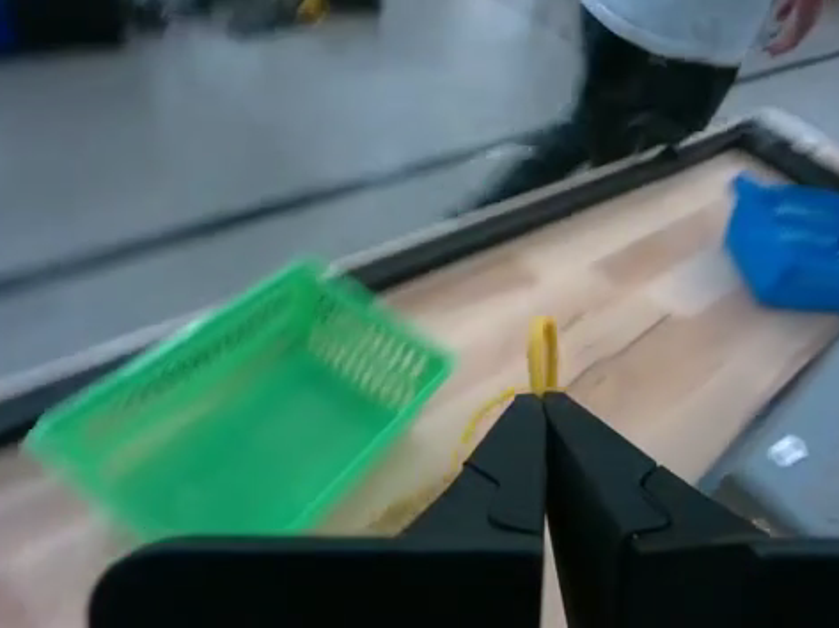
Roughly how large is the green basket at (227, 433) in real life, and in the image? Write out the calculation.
True size: about 15.2 cm
Edge pixels: (110, 512), (409, 328)
Apparent size = sqrt((409 - 110)^2 + (512 - 328)^2) = 351 px
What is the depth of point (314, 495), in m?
0.292
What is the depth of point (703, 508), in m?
0.064
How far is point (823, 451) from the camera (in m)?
0.203
